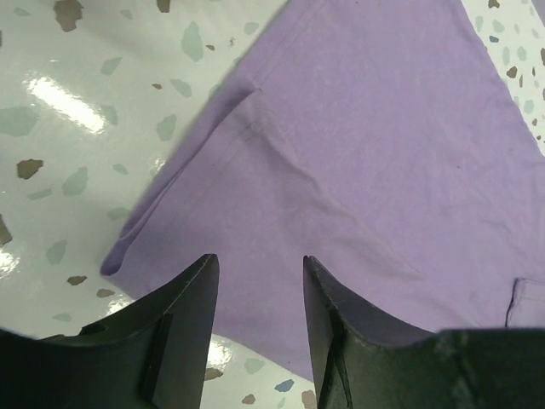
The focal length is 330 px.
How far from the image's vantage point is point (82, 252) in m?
0.179

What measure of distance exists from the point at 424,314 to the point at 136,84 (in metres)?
0.307

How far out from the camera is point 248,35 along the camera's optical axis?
0.700ft

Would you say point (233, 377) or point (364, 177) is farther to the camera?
point (364, 177)

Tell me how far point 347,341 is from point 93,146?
17.0 cm

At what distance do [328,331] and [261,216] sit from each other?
0.494 ft

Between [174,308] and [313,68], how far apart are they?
20.4 cm

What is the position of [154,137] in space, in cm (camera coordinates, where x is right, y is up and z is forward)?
(-7.2, 4.0, 19.2)

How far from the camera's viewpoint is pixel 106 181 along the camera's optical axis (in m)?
0.182

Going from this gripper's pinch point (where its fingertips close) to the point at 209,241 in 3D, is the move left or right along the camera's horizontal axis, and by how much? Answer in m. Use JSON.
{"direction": "left", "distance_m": 0.035}

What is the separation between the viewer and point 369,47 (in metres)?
0.260

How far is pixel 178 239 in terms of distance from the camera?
0.665 ft

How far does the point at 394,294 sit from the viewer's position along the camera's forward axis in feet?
0.962

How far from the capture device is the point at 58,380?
43 mm

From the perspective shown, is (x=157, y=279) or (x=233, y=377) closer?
(x=157, y=279)

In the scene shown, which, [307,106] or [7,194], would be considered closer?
[7,194]

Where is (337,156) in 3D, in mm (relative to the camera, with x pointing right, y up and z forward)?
(46, 39, 254)

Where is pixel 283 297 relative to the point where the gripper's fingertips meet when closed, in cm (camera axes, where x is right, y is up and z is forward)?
(1.2, -4.1, 9.3)

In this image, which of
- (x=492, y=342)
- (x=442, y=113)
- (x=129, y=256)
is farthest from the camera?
(x=442, y=113)

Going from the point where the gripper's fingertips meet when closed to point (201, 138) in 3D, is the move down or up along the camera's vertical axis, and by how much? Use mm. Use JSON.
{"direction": "up", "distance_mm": 67}

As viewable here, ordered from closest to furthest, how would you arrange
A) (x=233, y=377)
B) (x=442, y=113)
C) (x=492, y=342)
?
(x=492, y=342)
(x=233, y=377)
(x=442, y=113)

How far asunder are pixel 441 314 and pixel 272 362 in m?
0.187

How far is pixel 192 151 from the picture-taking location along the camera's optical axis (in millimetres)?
203

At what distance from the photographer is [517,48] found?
0.355 metres

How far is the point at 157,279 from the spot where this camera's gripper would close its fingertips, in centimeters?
8.4

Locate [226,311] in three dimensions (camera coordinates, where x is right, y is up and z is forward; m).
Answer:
(-0.035, -0.069, 0.221)

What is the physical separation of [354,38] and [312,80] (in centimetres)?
5.3
